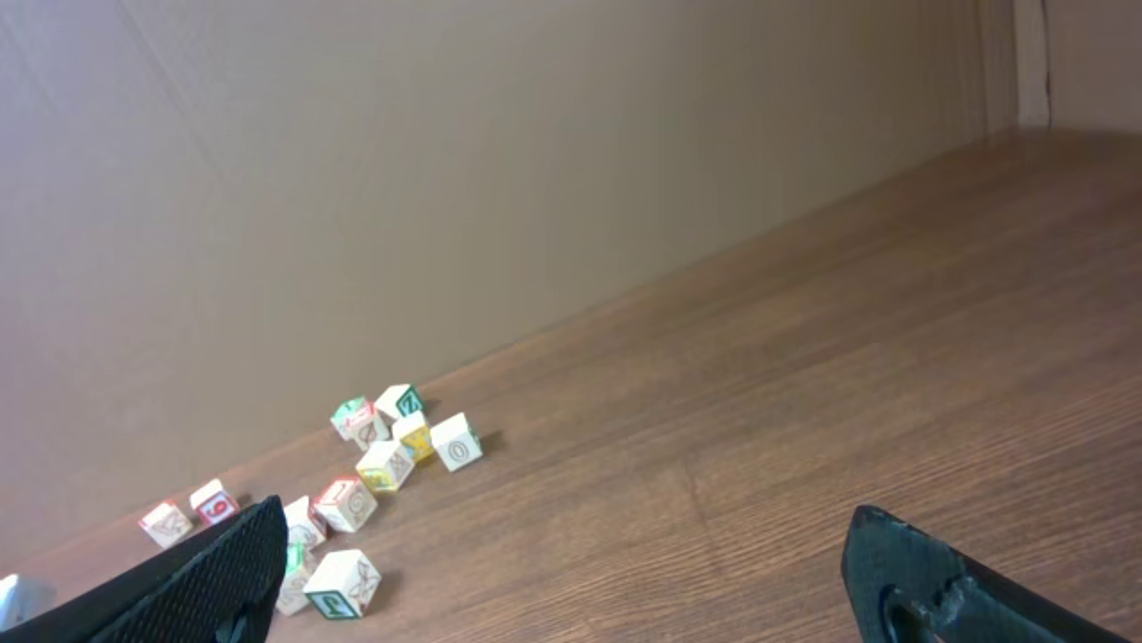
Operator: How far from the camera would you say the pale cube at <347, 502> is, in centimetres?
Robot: 44.8 centimetres.
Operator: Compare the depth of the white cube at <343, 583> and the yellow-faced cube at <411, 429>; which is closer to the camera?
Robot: The white cube.
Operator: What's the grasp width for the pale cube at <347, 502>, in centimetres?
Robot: 3.8 centimetres.
